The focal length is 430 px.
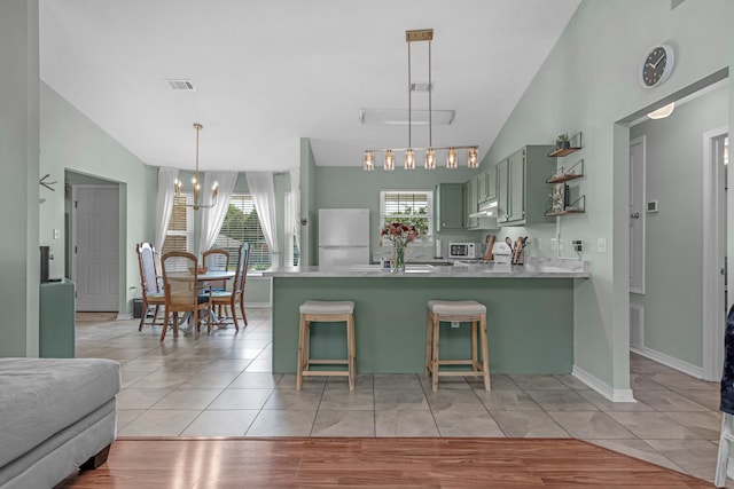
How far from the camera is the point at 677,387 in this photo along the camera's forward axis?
3385 mm

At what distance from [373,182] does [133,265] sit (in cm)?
393

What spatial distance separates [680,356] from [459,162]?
3792mm

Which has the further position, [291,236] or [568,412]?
[291,236]

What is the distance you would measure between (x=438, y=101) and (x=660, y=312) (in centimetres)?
317

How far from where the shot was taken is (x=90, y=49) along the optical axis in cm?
415

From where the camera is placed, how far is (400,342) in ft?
12.2

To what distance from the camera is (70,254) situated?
22.9 feet

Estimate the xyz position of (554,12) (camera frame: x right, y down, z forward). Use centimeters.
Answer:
(160, -199, 371)

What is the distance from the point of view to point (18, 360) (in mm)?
2180

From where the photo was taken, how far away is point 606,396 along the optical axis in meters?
3.16

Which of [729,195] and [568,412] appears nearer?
[729,195]

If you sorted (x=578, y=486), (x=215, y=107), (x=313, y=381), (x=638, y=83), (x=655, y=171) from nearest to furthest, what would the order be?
(x=578, y=486) < (x=638, y=83) < (x=313, y=381) < (x=655, y=171) < (x=215, y=107)

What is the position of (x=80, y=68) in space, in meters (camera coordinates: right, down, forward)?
(-2.94, -1.82, 4.46)

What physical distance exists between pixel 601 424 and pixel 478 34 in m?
3.31

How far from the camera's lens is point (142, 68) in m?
4.39

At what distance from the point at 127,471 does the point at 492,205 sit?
13.9ft

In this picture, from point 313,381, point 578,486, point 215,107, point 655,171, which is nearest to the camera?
point 578,486

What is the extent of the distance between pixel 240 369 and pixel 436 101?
3596mm

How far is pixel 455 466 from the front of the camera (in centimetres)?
217

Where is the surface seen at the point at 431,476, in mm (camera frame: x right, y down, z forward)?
(311, 1118, 2082)

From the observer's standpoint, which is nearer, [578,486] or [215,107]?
[578,486]

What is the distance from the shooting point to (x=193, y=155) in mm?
6660
